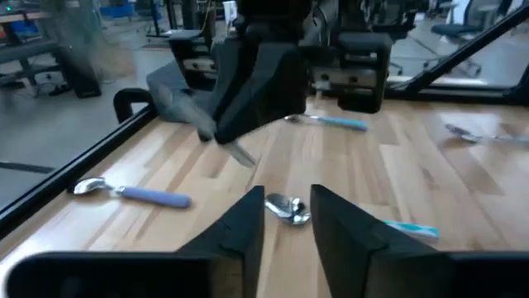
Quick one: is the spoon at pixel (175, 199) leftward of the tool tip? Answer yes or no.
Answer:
yes
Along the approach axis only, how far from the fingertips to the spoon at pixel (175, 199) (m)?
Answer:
approx. 0.175 meters
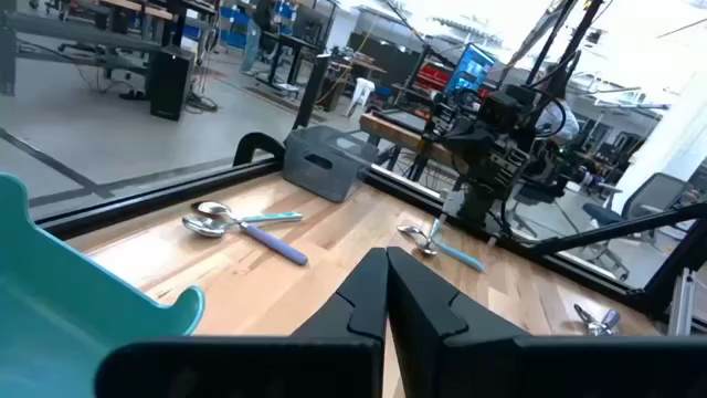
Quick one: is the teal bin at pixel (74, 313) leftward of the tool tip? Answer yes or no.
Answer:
yes
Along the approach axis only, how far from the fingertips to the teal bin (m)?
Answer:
approx. 0.112 meters
